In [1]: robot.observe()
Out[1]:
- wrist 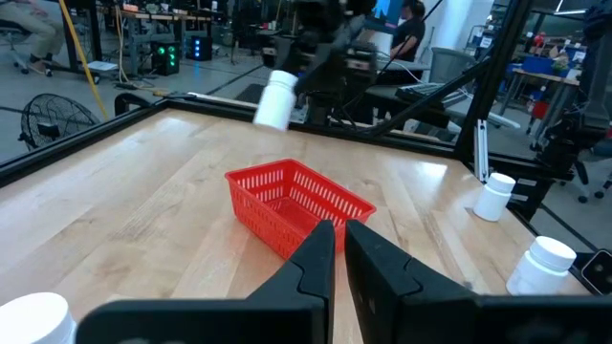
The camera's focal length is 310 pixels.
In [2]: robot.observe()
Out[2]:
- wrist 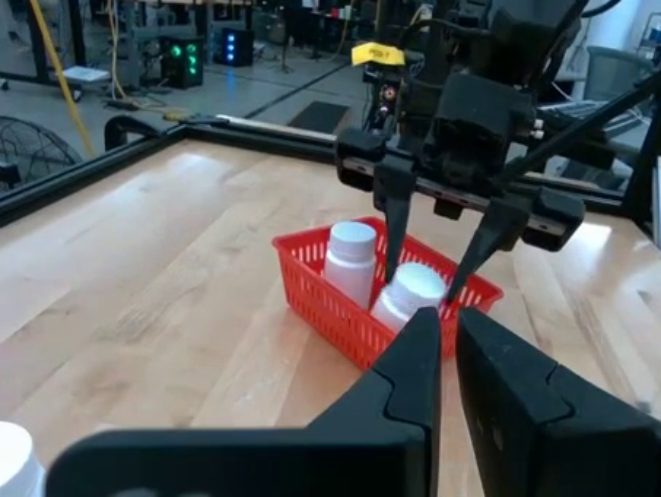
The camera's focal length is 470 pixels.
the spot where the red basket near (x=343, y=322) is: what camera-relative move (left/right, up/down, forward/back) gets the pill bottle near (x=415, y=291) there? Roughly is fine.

50 mm left / 23 mm down / 16 mm forward

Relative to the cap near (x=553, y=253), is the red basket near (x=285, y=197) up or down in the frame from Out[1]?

Up

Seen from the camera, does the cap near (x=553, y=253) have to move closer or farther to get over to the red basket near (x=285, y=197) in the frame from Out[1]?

Farther

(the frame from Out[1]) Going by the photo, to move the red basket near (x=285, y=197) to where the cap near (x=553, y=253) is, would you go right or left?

Right

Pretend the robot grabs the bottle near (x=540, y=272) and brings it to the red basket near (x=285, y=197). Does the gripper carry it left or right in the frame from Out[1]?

Left

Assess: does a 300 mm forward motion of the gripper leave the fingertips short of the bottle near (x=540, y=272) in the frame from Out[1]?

No

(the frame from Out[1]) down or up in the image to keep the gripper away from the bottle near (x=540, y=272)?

Up

